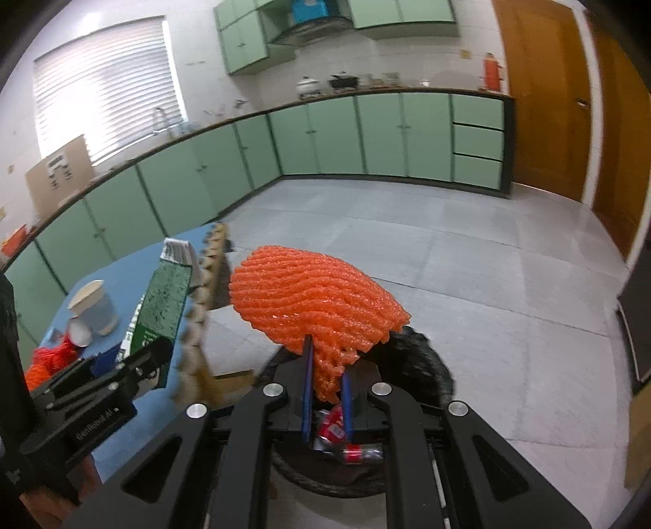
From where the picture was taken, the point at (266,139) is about 84 inches away.
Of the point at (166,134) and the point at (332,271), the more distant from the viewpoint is the point at (166,134).
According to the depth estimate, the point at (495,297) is 33 inches from the camera.
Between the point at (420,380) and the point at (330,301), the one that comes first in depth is the point at (330,301).
